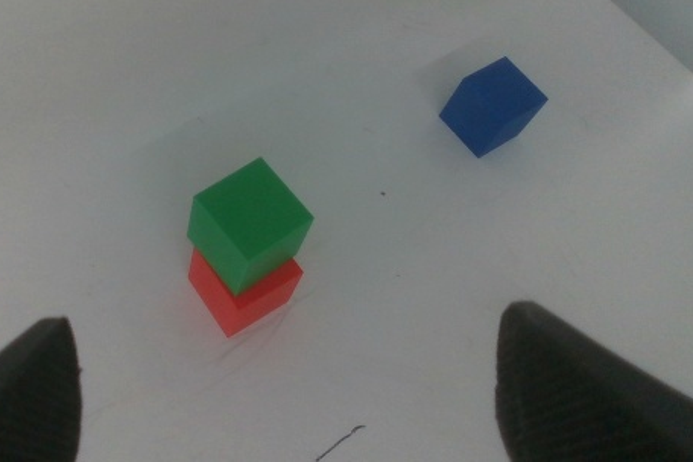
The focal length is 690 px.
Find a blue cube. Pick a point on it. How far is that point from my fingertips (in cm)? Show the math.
Where the fingertips would meet: at (299, 357), depth ≈ 11.9 cm
Blue cube: at (499, 99), depth ≈ 54.0 cm
Ahead = object depth − fingertip depth = 54.0 − 11.9 = 42.1 cm
Right of the fingertips ≈ 16.9 cm
Down from the fingertips ≈ -10.1 cm
Distance = √(ahead² + right² + down²) = √(42.1² + 16.9² + (-10.1)²) = 46.5 cm
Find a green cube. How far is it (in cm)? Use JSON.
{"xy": [251, 219], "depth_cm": 38.0}
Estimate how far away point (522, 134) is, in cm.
59.2
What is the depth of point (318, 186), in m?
0.54
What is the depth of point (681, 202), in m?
0.57
